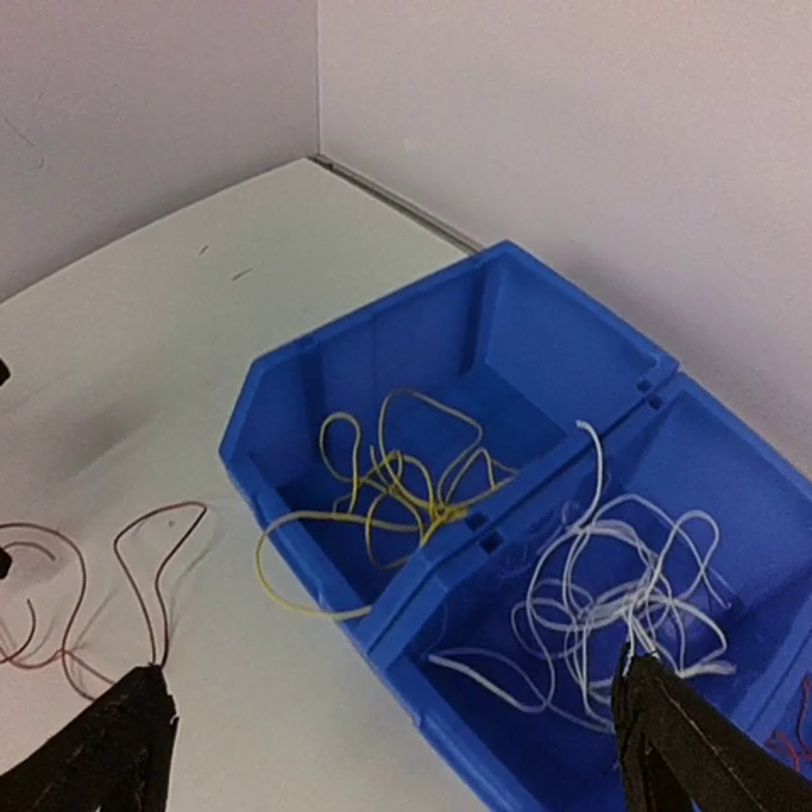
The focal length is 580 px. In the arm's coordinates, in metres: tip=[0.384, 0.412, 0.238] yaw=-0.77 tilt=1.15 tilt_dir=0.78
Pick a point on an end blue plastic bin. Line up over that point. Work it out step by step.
End blue plastic bin: at (684, 452)
Where the gripper would land: (373, 777)
Offset right in the image ≈ 0.193 m
Offset up in the image ≈ 0.170 m
Image right, in the arm's axes = (cos(yaw), sin(yaw)) = (cos(-0.77), sin(-0.77)) = (0.718, -0.696)
Image up, in the arm's axes = (-sin(yaw), cos(yaw)) = (0.696, 0.718)
Move = offset right × image right + offset up × image up = 0.193 × (0.718, -0.696) + 0.170 × (0.696, 0.718) = (0.257, -0.012) m
New position = tip + move = (0.384, 0.412) + (0.257, -0.012) = (0.641, 0.400) m
Length of the move = √(0.257² + (-0.012)²) = 0.257 m
Lined up already (within 0.02 m)? 0.257 ≥ 0.02, so no
